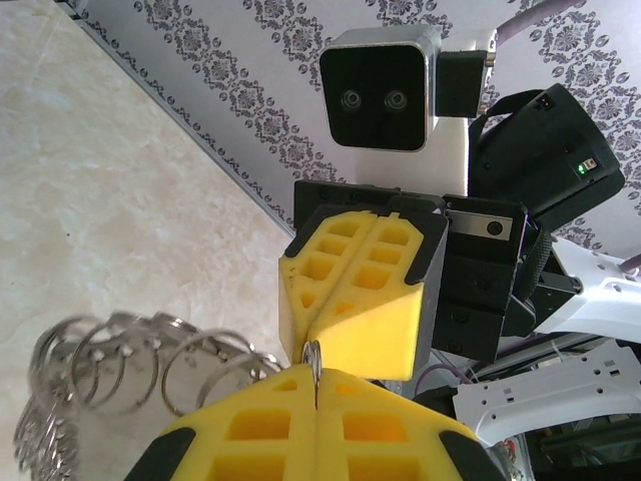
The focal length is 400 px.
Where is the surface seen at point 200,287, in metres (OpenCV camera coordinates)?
(-0.137, 0.053, 0.479)

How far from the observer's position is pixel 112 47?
648mm

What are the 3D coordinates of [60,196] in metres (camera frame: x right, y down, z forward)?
(-0.262, -0.048, 0.403)

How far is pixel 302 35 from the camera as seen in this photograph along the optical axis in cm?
58.0

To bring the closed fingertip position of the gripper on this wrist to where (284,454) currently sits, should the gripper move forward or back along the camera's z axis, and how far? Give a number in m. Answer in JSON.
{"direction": "back", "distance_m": 0.035}

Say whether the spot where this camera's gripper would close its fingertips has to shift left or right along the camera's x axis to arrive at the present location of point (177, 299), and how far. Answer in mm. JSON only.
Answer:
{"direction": "left", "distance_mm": 155}

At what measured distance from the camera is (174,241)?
48.5 cm

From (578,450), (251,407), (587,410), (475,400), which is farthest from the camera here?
(578,450)

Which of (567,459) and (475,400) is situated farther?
(567,459)

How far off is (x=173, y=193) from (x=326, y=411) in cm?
50.1

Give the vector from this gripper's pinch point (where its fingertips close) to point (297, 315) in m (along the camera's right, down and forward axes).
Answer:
(-0.005, -0.013, 0.023)

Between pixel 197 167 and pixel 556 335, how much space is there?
73.9cm

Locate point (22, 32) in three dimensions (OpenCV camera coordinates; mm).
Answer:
(-353, -255, 472)

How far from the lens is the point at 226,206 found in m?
0.59

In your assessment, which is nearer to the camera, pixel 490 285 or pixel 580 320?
pixel 490 285

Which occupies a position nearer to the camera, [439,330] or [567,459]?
[439,330]

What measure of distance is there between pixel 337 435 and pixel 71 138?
19.68 inches

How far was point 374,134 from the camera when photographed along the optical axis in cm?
16.4

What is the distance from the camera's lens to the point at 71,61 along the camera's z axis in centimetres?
50.7

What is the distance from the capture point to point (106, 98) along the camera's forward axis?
52.0 centimetres

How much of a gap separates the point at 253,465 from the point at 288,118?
2.108 feet

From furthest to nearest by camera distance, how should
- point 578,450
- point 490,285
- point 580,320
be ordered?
point 578,450, point 580,320, point 490,285

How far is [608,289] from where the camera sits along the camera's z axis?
0.911ft

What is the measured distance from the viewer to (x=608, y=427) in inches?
114.89

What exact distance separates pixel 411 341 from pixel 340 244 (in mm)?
42

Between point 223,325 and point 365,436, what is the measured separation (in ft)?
1.39

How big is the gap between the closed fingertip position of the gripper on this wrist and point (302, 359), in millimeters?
18
